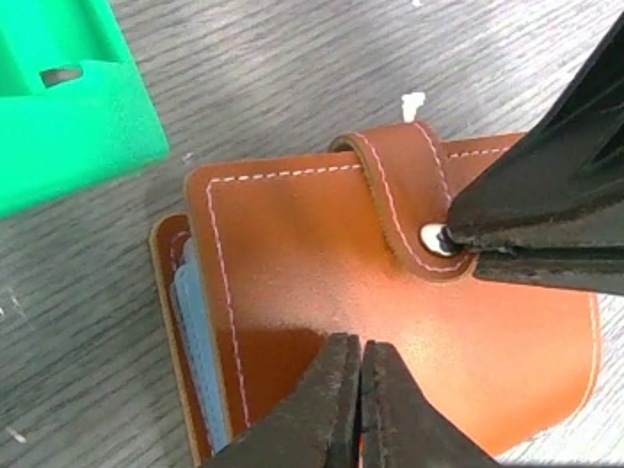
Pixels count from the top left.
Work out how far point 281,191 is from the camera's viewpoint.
Looks like 14.6 cm.
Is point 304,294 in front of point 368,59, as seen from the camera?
Yep.
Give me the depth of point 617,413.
It's 23.0 cm away.
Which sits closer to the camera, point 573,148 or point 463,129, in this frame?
Should be point 573,148.
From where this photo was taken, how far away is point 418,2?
About 19.8 cm from the camera.
